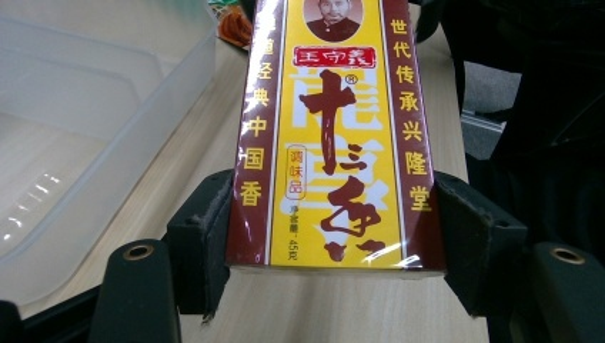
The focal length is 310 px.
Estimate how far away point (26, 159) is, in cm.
19.6
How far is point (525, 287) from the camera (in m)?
0.064
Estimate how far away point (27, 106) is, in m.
0.218
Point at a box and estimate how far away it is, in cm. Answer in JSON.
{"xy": [334, 209], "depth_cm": 7.7}
